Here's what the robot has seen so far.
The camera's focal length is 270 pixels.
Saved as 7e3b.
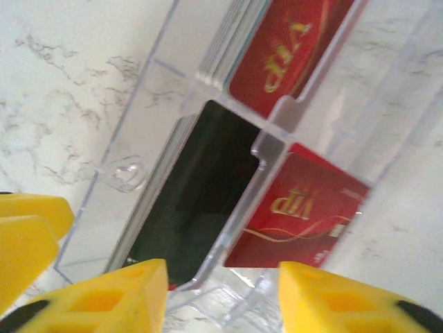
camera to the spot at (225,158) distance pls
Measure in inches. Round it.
4
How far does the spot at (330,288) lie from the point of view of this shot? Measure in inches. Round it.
3
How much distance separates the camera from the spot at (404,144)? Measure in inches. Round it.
6
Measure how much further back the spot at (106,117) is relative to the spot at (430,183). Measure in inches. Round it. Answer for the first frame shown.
4
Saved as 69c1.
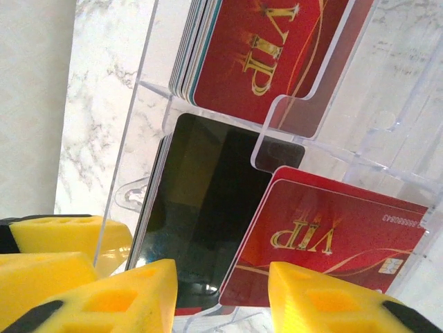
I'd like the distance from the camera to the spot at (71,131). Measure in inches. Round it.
16
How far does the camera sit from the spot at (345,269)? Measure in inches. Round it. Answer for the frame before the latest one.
6
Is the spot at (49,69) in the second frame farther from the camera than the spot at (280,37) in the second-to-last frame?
yep
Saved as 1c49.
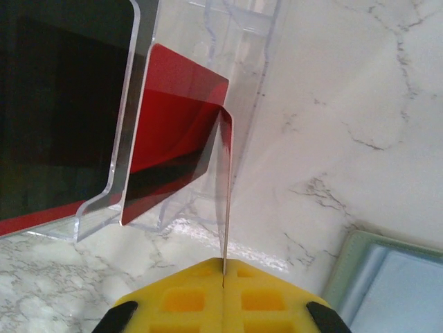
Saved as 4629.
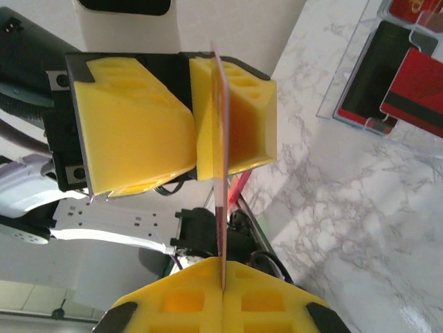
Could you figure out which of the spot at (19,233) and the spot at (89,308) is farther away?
spot at (89,308)
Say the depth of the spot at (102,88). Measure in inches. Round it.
3
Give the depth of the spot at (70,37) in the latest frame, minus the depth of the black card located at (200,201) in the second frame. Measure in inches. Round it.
18
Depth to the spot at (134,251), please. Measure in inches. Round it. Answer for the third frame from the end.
4
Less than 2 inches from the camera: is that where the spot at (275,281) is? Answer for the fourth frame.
nope
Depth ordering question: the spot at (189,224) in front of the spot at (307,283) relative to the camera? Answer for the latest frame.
nope
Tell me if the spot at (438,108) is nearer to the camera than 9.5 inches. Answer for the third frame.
yep
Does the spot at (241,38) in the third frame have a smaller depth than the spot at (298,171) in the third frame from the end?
nope
